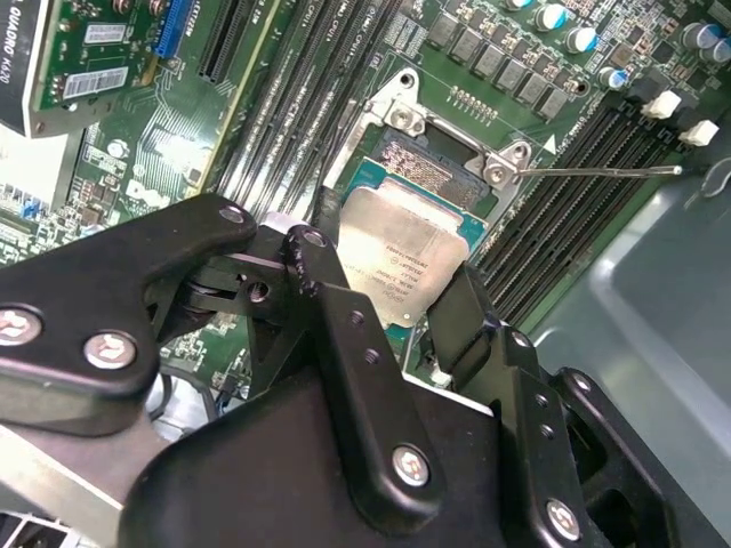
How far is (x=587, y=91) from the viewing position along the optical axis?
18.1 cm

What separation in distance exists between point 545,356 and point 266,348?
0.16 metres

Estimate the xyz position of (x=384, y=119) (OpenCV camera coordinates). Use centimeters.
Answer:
(0.8, -6.2, 18.3)

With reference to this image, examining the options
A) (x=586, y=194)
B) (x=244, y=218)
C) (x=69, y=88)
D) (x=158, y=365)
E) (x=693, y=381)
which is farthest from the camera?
(x=586, y=194)

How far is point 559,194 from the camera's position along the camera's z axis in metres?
0.20

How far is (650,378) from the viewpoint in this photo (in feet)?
0.54

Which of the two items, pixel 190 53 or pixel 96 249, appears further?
pixel 190 53

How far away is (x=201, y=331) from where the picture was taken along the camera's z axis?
239mm

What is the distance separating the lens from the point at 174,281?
8.6 cm

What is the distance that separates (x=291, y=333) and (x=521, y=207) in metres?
0.15

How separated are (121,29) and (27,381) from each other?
0.12 metres

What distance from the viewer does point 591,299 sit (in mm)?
210

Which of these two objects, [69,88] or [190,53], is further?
[190,53]

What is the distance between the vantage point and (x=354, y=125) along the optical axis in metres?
0.19

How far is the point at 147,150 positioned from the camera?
0.20m

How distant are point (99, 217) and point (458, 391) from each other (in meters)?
0.18

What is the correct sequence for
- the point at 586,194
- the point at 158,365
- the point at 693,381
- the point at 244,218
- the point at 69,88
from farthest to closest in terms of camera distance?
the point at 586,194 → the point at 693,381 → the point at 69,88 → the point at 244,218 → the point at 158,365

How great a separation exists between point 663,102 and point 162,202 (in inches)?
8.25

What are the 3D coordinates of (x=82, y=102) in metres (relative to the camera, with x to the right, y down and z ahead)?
(-0.090, -0.054, 0.143)

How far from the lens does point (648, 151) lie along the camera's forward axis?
7.45 inches

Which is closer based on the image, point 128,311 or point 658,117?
point 128,311

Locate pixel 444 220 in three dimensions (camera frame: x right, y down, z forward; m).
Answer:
(0.025, -0.016, 0.141)

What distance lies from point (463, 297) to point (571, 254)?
100 millimetres
